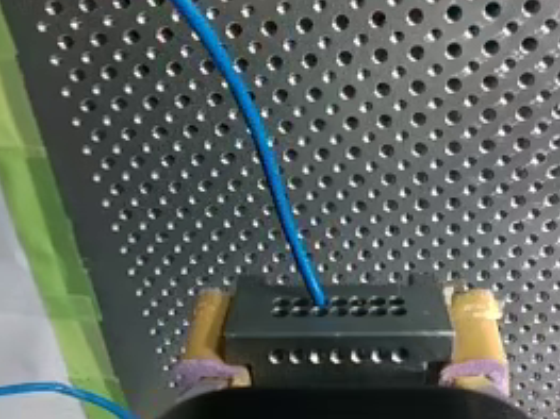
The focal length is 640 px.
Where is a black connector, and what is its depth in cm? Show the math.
Pixel: (333, 339)
Opposite edges: (224, 332), (450, 332)
Apparent size = 450 - 224 = 226 px
Real size: about 4.0 cm
Depth = focal length * real size / apparent size = 640 * 4.0 / 226 = 11.3 cm
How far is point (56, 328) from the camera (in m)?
0.51
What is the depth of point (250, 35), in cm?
35.9
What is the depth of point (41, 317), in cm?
50.7
